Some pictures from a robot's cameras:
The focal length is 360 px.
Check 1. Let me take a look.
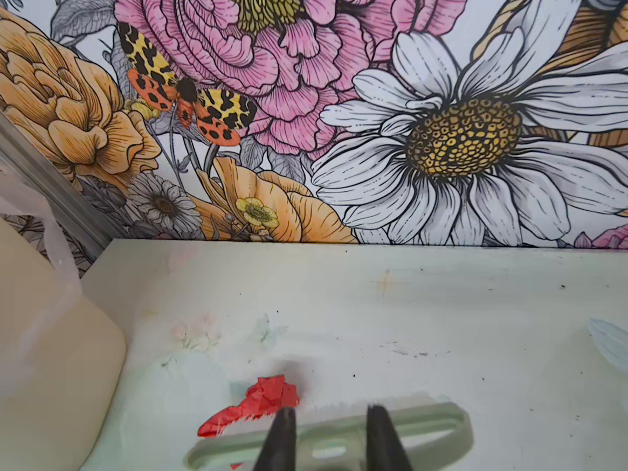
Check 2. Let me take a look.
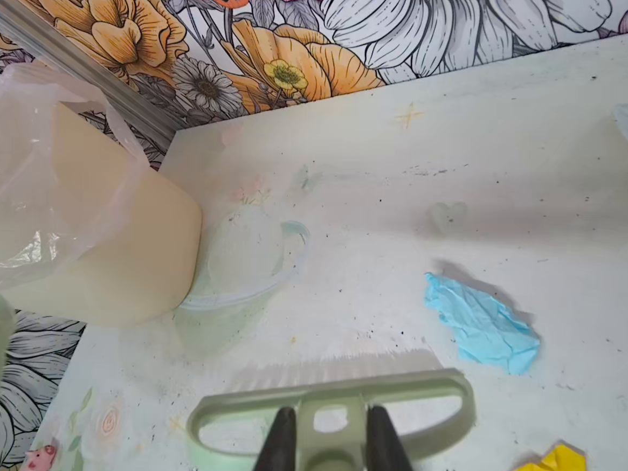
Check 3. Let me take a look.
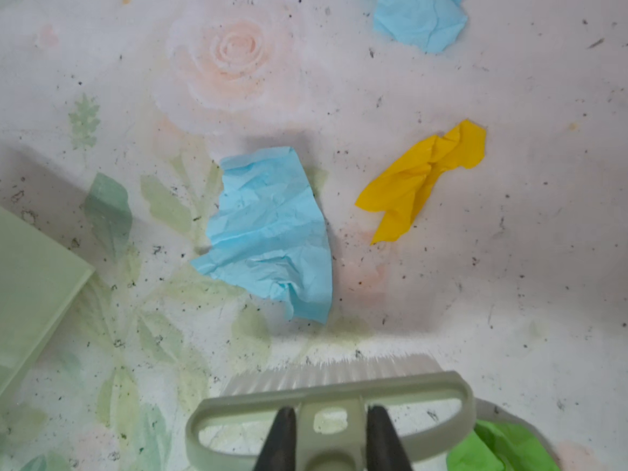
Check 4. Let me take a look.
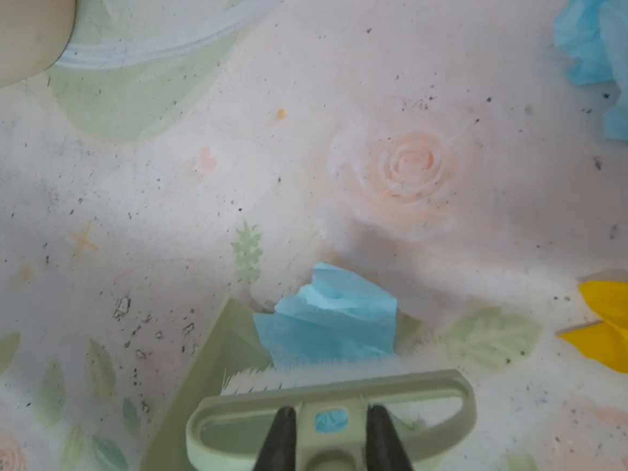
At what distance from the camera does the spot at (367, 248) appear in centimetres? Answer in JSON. {"result_cm": 20.2}
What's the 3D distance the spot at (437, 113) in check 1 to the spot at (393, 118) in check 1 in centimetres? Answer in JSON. {"result_cm": 4.1}
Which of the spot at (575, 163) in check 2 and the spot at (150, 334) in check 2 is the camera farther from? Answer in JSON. {"result": "spot at (150, 334) in check 2"}
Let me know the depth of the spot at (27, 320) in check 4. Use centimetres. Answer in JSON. {"result_cm": 30.0}
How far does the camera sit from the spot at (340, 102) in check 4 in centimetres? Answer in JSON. {"result_cm": 21.2}
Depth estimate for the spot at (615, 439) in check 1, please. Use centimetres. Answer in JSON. {"result_cm": 25.6}
